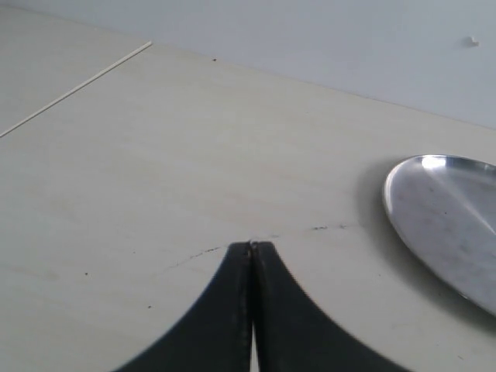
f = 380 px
> Point to the plate, then give the depth in centimetres. If it isn't there, say "absent".
<449, 225>, 41cm
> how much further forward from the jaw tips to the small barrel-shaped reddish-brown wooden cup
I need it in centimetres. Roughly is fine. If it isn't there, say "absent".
absent
